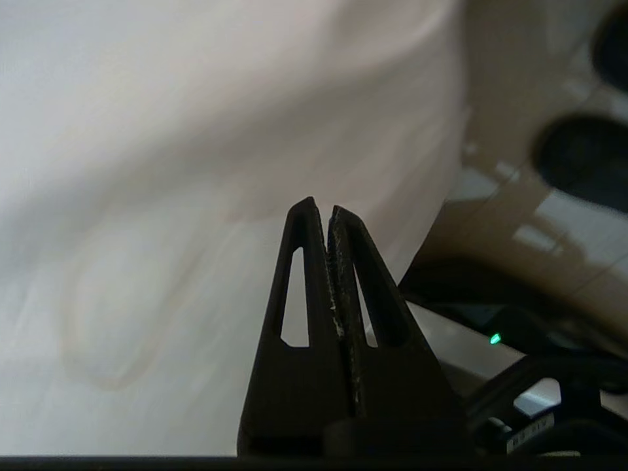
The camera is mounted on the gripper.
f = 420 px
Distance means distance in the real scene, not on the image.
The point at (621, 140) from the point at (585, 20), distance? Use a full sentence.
The straight-line distance between the point at (621, 140) and the point at (585, 20) is 6.7 inches.
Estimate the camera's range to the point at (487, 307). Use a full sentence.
The distance from the camera to the point at (487, 307) is 21.7 inches.
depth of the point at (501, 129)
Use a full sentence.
From the lens, the point at (501, 129) is about 25.9 inches away.
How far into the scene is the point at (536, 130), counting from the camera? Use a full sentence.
In this image, the depth of the point at (536, 130) is roughly 25.4 inches.
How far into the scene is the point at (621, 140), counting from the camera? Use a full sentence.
The estimated depth of the point at (621, 140) from the camera is 23.3 inches.
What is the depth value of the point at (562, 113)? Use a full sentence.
From the lens, the point at (562, 113) is about 24.6 inches away.
